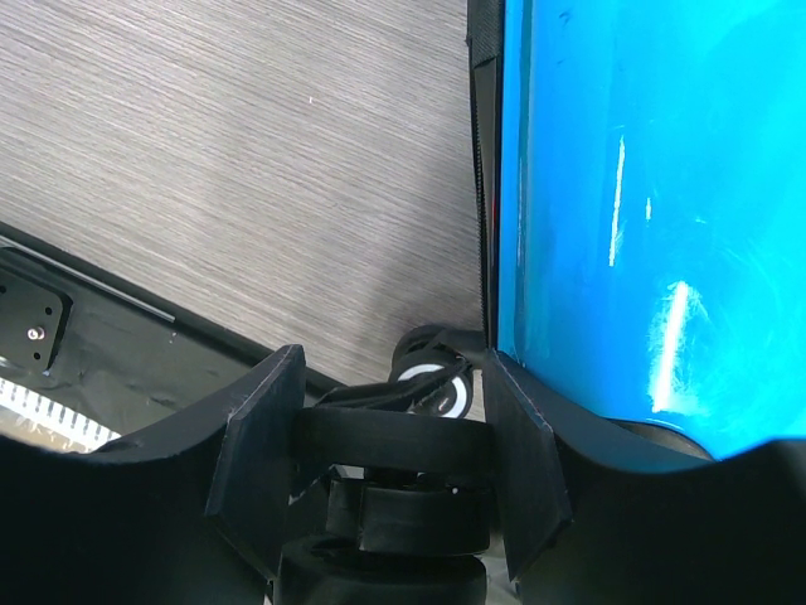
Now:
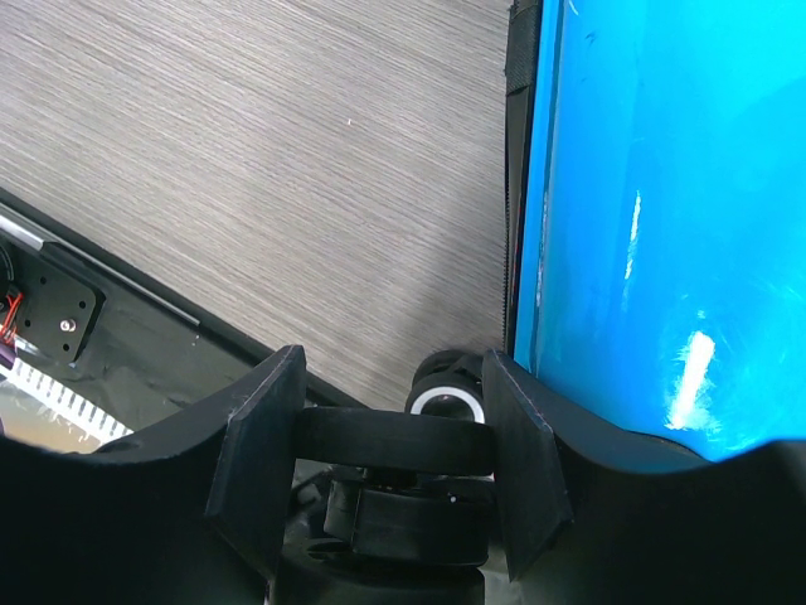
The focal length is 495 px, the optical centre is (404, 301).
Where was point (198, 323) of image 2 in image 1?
[173, 319]
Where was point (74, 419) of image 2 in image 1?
[56, 427]
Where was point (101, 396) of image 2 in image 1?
[80, 402]
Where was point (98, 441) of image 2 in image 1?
[84, 446]
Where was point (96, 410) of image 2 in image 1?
[77, 416]
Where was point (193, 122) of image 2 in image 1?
[144, 110]
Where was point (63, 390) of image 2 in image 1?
[40, 399]
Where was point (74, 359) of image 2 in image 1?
[48, 367]
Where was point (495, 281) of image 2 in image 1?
[472, 255]
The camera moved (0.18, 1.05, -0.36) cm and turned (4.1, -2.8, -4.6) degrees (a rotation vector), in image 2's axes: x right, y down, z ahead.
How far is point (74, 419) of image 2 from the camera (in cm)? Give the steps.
Match in image 1: (56, 427)
Lens distortion: small
Corrected for the turn = (56, 427) rotated by (-4.1, 2.8, 4.6) degrees = (75, 433)
Shift in y = 433 − 419 = 14 px
Pixels from centre = 433 − 301 = 132 px
Depth = (focal length × move down − pixels from centre × move ahead) / shift = (495 × 1.05 − 132 × (-0.36)) / 14 = (519.75 − (-47.52)) / 14 = 567.27 / 14 = 40.5 cm
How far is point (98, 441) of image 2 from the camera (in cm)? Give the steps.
Match in image 1: (84, 446)
Lens distortion: small
Corrected for the turn = (84, 446) rotated by (-4.1, 2.8, 4.6) degrees = (99, 455)
Shift in y = 455 − 441 = 14 px
Pixels from centre = 455 − 301 = 154 px
Depth = (focal length × move down − pixels from centre × move ahead) / shift = (495 × 1.05 − 154 × (-0.36)) / 14 = (519.75 − (-55.44)) / 14 = 575.19 / 14 = 41.1 cm
